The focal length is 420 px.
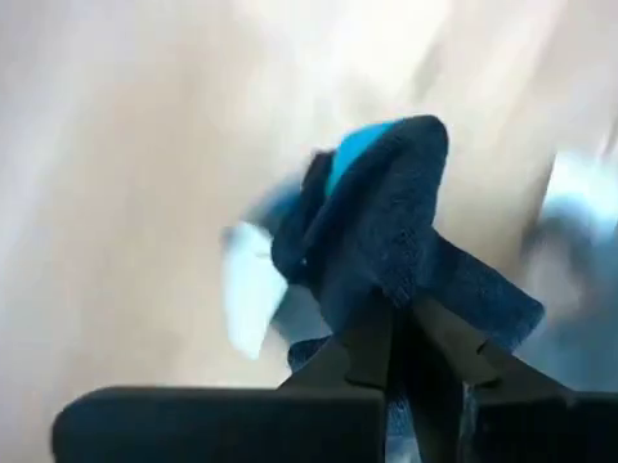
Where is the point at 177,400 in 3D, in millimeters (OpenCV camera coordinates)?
(-11, 14, 36)

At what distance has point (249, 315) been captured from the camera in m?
0.20

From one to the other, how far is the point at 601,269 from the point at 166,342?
0.20 metres

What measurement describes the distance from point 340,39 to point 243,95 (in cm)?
4.9

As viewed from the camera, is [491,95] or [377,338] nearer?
[377,338]

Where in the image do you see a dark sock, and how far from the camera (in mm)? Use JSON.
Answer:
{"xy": [393, 232], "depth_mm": 106}

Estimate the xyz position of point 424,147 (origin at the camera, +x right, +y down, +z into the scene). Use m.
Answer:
(0.032, -0.023, 0.112)

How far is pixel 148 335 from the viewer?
204 millimetres

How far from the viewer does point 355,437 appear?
3.5 centimetres

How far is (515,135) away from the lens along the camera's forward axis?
176 mm

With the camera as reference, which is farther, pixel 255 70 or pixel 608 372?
pixel 255 70

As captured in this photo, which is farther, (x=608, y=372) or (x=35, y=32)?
(x=35, y=32)

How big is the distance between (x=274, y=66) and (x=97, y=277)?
0.422 feet

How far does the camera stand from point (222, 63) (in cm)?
19.0

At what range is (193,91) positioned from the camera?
192 millimetres

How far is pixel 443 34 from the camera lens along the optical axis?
177 millimetres

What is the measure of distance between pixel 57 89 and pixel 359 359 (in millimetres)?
201

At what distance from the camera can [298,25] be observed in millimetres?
184
